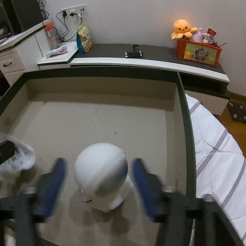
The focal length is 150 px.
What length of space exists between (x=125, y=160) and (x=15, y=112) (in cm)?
23.1

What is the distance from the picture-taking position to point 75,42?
1136 mm

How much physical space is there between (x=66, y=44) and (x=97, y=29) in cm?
31.8

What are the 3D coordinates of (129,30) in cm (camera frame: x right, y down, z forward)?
(7.9, -76.2, 105.7)

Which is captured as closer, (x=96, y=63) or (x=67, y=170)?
(x=67, y=170)

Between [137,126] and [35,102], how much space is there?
7.90 inches

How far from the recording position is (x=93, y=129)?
0.21m

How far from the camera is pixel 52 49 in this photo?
110.0 cm

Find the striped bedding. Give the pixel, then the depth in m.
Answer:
(219, 152), 0.178 m

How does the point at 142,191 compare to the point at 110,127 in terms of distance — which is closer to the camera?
the point at 142,191

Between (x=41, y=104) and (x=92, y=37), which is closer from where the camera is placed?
(x=41, y=104)

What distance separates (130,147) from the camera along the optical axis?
0.621 ft

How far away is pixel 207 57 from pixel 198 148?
3.356 feet

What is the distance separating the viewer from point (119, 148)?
117mm

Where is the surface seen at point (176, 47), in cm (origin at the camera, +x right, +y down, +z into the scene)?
(45.6, -60.2, 102.8)

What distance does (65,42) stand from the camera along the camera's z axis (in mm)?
1168

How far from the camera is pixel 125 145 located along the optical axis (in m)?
0.19

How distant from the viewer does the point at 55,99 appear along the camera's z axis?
25.1 centimetres
